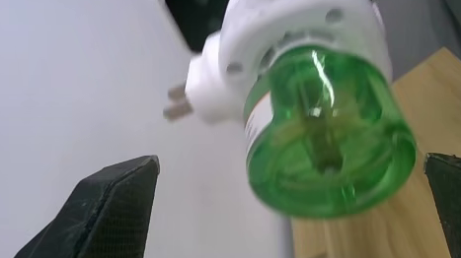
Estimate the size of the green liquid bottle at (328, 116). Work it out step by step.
True size ~ 4.9 cm
Opposite edges: (325, 48), (334, 216)
Size in pixels = sqrt((334 - 325)**2 + (216 - 48)**2) = 168 px
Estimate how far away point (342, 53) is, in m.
0.110
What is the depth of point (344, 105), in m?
0.101
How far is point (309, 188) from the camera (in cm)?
11.1
